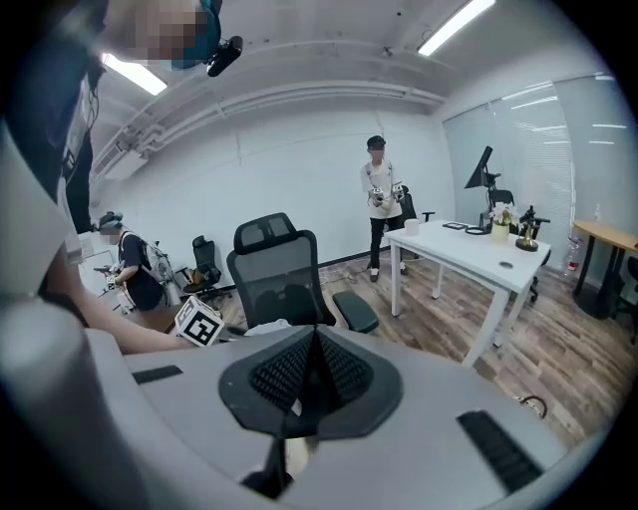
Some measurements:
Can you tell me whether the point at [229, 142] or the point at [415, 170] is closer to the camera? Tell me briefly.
The point at [229, 142] is the nearer one.
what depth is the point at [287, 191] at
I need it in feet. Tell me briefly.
The depth is 8 ft.
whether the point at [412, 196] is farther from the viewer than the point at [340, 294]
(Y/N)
Y
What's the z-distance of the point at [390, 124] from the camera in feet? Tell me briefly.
I'd say 7 ft.
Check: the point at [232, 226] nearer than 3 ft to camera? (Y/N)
N
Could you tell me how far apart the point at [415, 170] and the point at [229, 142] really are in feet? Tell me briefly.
11 ft or so.
